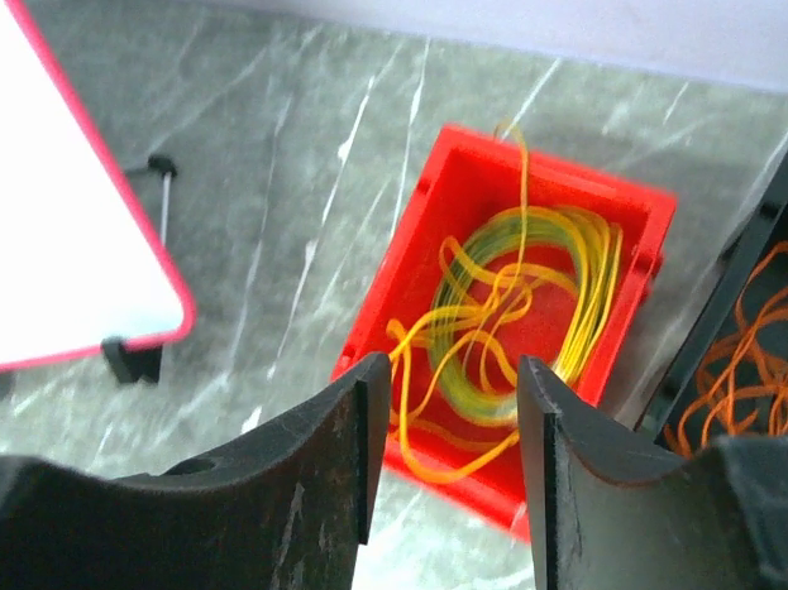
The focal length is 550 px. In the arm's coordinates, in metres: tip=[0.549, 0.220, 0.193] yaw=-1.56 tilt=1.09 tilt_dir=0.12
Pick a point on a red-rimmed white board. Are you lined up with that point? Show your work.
Red-rimmed white board: at (52, 277)
Spot straight below the gripper: (531, 395)
Offset right in the image ~ -0.274 m
Offset up in the image ~ 0.068 m
Image right, in the arm's axes = (cos(yaw), sin(yaw)) = (cos(-1.56), sin(-1.56)) = (0.011, -1.000)
Image up, in the arm's axes = (-sin(yaw), cos(yaw)) = (1.000, 0.011)
Move = offset right * image right + offset up * image up = -0.274 * (0.011, -1.000) + 0.068 * (1.000, 0.011) = (0.065, 0.275) m
New position = tip + move = (0.549, 0.220) + (0.065, 0.275) = (0.614, 0.495) m
Distance to move = sqrt(0.065**2 + 0.275**2) = 0.283 m
Lined up (within 0.02 m)? 0.283 >= 0.02, so no
